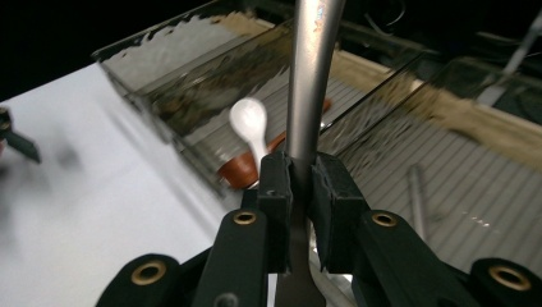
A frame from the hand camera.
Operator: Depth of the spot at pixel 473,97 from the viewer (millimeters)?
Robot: 293 mm
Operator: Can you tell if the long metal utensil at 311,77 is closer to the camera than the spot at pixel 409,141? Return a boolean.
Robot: True
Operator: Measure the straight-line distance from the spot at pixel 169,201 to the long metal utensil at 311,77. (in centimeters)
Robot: 25.4 cm
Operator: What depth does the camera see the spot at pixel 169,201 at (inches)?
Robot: 11.6 in
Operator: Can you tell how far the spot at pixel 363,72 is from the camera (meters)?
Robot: 0.373 m
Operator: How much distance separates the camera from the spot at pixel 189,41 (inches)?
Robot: 18.1 in
